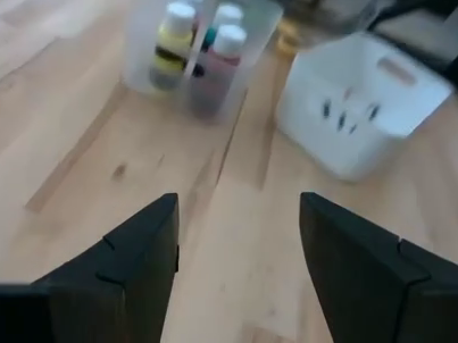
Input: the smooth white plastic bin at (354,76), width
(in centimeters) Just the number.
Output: 13.9
